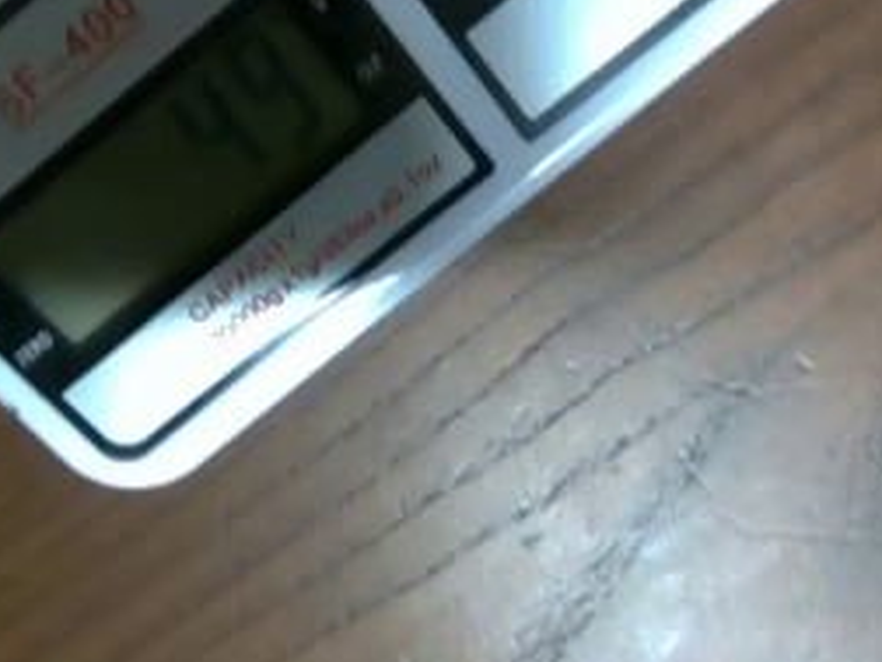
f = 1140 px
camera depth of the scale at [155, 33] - 14.3 cm.
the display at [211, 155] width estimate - 2.1 cm.
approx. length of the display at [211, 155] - 5.1 cm.
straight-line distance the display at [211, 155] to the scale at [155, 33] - 1.7 cm.
